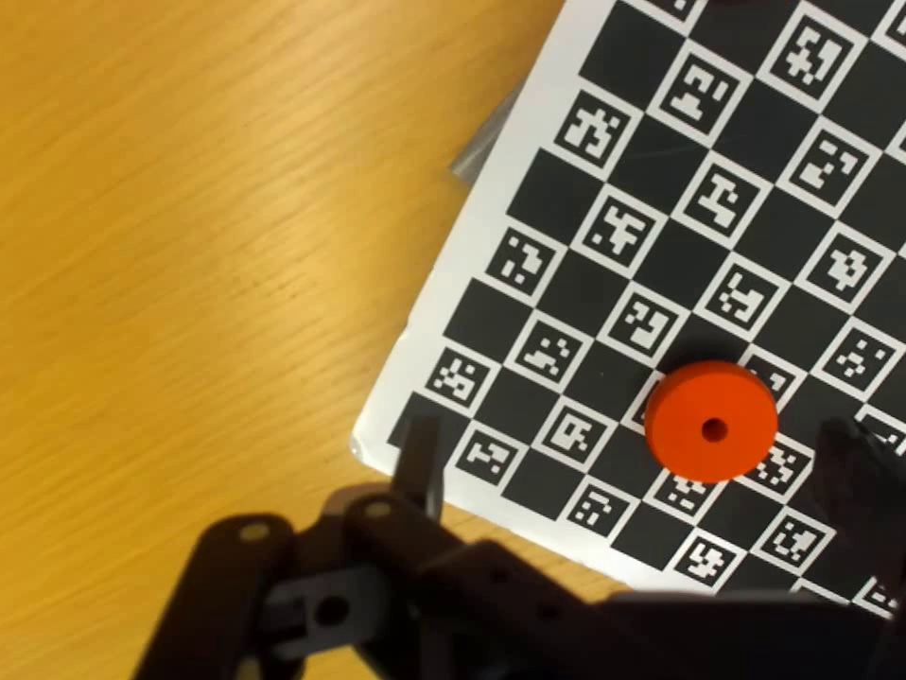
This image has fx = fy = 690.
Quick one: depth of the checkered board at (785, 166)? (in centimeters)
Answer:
about 18.3 cm
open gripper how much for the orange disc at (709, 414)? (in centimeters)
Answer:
about 3.7 cm
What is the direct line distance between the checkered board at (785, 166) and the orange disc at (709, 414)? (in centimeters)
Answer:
about 7.0 cm
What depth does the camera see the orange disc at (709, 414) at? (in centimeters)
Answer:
about 19.8 cm
